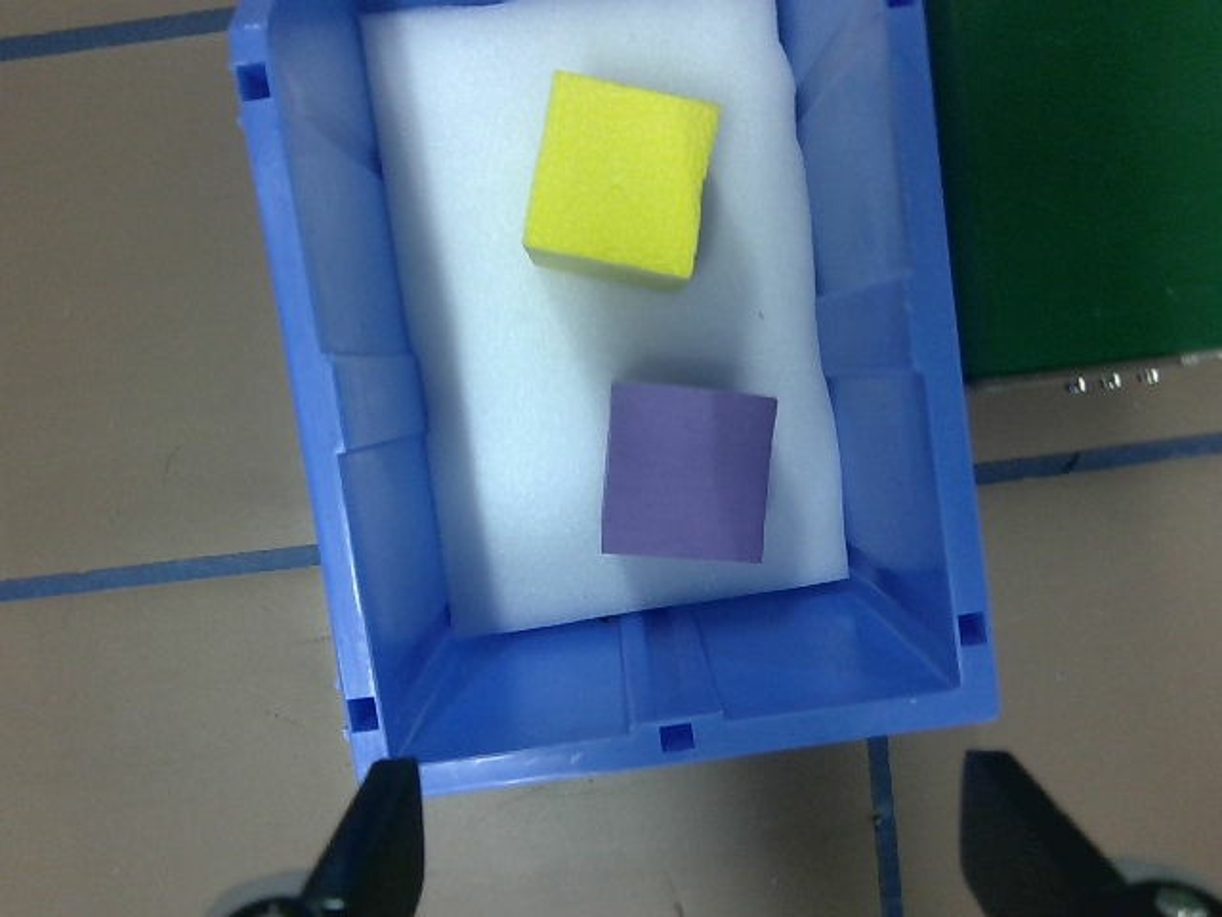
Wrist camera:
Q: Set the gripper width for the yellow block: how wide is it?
A: Roughly 57 millimetres.
Q: So how far away from us is the yellow block in this picture?
A: Roughly 306 millimetres.
